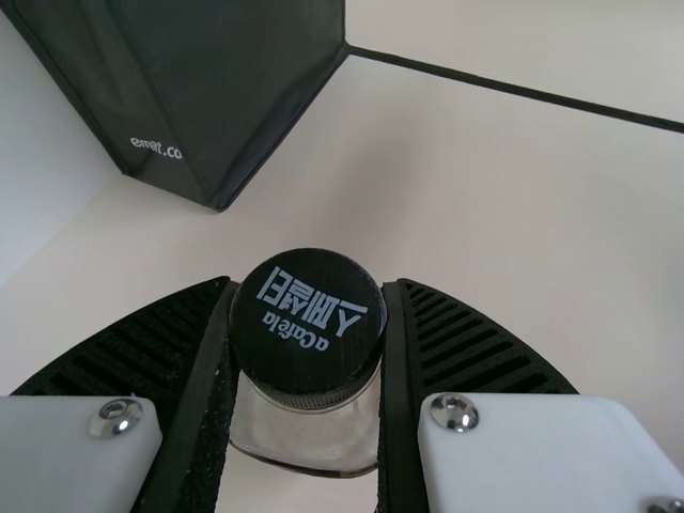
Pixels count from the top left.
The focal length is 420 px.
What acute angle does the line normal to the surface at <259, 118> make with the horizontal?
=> 3 degrees
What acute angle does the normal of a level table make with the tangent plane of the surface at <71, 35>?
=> 2 degrees
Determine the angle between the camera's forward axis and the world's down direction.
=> 31 degrees
